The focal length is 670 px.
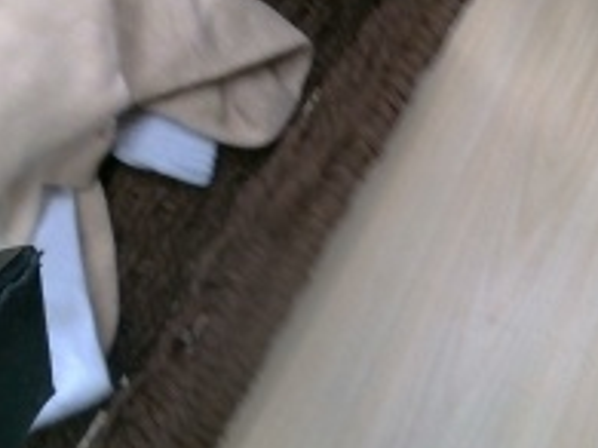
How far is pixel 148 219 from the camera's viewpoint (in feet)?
0.770

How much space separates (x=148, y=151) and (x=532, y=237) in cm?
16.9

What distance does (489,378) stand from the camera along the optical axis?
271mm

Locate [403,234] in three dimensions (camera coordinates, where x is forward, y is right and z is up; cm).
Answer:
(27.4, 4.2, -0.5)

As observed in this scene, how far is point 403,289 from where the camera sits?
0.268 metres

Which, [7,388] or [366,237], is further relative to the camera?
[366,237]

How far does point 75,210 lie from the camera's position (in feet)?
0.712

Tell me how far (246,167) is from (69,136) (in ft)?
0.235

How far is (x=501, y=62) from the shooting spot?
310mm

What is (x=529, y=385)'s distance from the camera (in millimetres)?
275

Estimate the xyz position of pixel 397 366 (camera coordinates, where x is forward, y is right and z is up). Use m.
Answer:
(0.259, 0.038, -0.055)

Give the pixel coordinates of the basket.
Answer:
[240,243]

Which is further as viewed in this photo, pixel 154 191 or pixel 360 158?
pixel 154 191

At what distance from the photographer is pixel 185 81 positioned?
228 mm

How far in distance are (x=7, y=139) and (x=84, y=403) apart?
0.080 metres

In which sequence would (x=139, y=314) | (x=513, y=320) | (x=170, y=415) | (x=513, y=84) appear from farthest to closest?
(x=513, y=84) > (x=513, y=320) > (x=139, y=314) > (x=170, y=415)

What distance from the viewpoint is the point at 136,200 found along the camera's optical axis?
0.235 m

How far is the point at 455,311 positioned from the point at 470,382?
29mm
